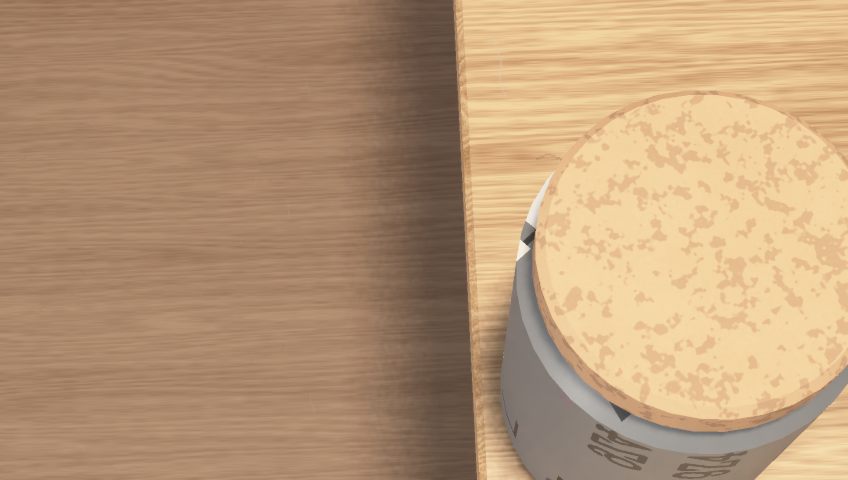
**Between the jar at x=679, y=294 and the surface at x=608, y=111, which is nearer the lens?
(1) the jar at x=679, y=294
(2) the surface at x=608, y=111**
1

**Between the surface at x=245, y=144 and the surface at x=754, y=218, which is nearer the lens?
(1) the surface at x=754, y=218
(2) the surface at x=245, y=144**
1

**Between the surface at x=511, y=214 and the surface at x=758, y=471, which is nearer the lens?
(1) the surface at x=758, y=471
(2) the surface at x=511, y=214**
1

